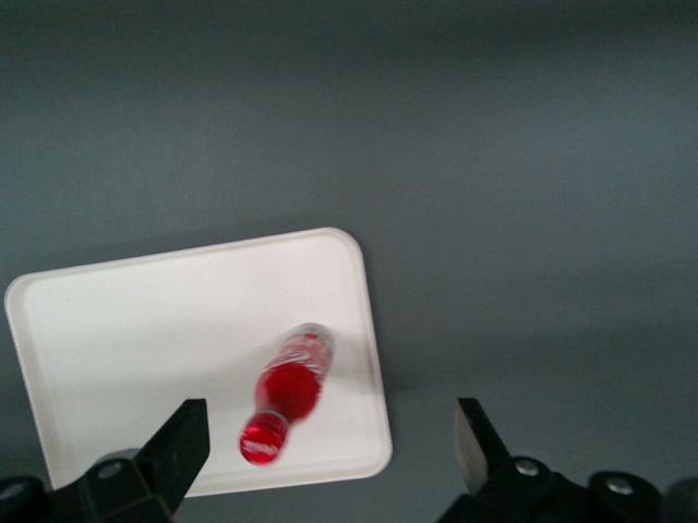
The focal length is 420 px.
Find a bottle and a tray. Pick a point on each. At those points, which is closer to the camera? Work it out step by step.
Bottle: at (286, 390), depth ≈ 29.1 cm
Tray: at (141, 337), depth ≈ 41.7 cm
Depths: 29.1 < 41.7
Closer to the camera: bottle
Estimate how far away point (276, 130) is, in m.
0.391
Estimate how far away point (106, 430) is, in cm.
43.3
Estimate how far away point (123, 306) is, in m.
0.414
